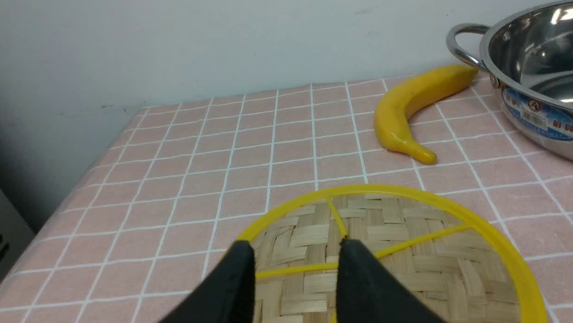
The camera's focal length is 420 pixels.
(1) Of point (514, 17) and point (272, 214), which has the smaller depth?
Solution: Point (272, 214).
(2) What's the camera depth reading for point (111, 284)?
Solution: Approximately 0.331 m.
(3) Let me know the depth of point (366, 25).
Solution: Approximately 0.512 m.
(4) Tell me the distance between point (366, 25) and point (111, 284).
Solution: Approximately 0.395 m.
(5) Using depth, how far is point (94, 212) from point (514, 17)?
Solution: Approximately 0.463 m.
(6) I want to know how far point (393, 118) is from the camera.
Solution: Approximately 0.415 m.
(7) Tell me the distance between the camera and point (94, 212).
Solution: Approximately 0.411 m.
